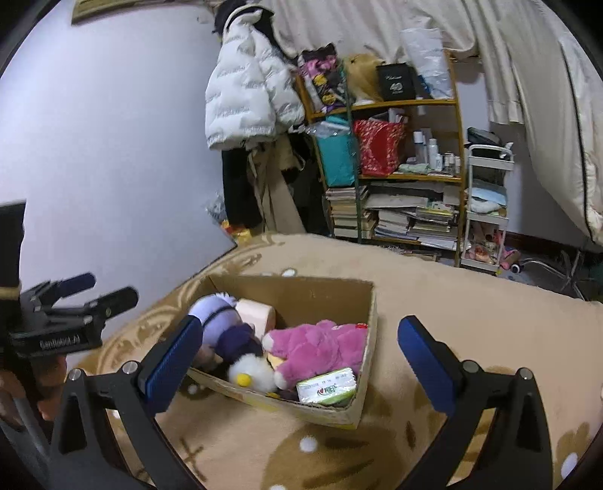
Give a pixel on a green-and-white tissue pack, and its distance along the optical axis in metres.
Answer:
(327, 385), 0.183 metres

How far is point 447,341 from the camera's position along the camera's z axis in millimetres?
262

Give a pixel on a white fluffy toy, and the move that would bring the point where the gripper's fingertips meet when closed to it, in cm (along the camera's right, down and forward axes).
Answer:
[251,371], offset (-5.5, 9.9, 10.1)

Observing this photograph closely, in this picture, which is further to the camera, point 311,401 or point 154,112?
point 154,112

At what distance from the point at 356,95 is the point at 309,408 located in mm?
1111

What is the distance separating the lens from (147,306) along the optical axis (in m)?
1.12

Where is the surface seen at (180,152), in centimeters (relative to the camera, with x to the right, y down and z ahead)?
(-68.0, -55.4, 110.4)

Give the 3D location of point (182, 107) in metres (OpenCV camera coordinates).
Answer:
(-0.684, -0.828, 1.032)

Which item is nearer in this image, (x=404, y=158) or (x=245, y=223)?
(x=404, y=158)

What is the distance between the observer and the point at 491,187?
28.78 inches

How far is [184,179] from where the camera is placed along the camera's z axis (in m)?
1.16

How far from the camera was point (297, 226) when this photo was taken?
126.0 centimetres

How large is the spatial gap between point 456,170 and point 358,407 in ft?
3.23

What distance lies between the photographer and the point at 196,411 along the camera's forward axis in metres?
0.25

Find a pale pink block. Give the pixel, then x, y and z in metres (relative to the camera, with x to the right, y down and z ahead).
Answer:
[256, 314], at (-0.059, 0.085, 0.301)

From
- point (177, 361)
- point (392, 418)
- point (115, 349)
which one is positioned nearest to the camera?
point (177, 361)

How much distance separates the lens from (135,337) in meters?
0.41

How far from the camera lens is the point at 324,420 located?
0.618ft

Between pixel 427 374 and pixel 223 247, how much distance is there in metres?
1.47

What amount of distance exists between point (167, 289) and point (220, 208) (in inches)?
22.75
